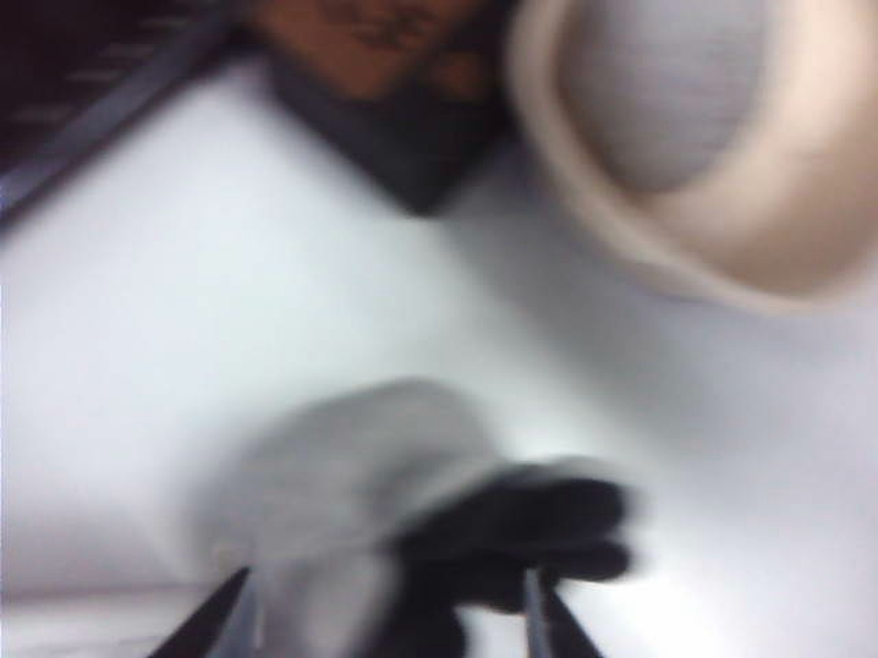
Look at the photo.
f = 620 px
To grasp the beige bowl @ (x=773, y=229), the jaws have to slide right.
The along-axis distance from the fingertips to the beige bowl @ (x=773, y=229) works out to 127 mm.
